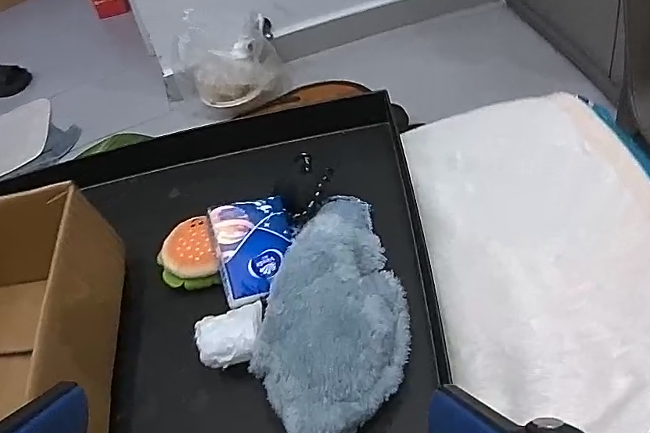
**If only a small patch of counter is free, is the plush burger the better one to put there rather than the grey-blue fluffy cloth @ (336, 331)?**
Yes.

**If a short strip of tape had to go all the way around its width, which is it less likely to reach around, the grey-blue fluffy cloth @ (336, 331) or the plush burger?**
The grey-blue fluffy cloth.

